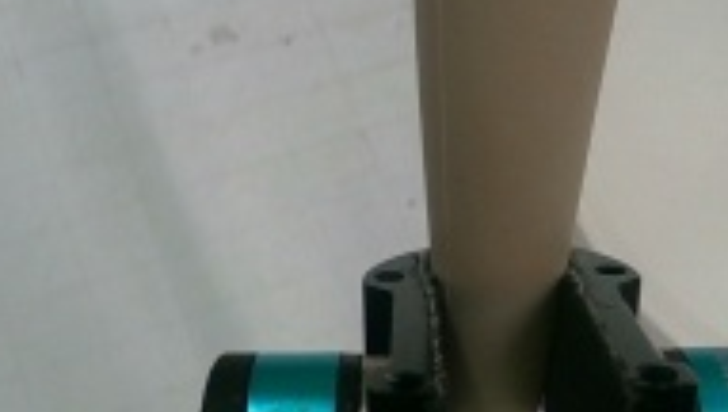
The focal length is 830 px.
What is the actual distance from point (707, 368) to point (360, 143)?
0.19 meters

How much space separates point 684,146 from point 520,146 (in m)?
0.19

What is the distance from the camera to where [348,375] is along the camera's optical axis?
0.09 metres

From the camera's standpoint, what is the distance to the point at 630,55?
26.6cm

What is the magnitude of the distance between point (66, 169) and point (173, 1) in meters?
0.07

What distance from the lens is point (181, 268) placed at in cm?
24.3

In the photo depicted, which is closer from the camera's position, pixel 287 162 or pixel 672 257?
pixel 672 257

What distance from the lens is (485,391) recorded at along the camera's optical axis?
0.385ft

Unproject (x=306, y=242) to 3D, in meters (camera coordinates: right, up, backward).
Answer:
(-0.017, -0.011, -0.249)

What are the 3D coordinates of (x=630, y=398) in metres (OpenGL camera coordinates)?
(0.025, -0.018, -0.074)

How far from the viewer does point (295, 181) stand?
0.26 meters

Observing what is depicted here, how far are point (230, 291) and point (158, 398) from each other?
3.6cm

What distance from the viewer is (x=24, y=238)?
24.4 centimetres

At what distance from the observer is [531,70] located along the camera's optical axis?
80 mm

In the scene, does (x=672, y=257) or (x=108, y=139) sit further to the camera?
(x=108, y=139)

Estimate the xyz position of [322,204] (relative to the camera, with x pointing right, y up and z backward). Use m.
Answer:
(-0.012, 0.000, -0.254)

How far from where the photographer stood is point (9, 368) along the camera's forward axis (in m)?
0.23

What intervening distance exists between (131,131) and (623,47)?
0.16 metres

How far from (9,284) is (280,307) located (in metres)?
0.08

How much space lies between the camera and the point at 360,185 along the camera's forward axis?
257 mm

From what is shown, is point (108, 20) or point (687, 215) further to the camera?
point (108, 20)
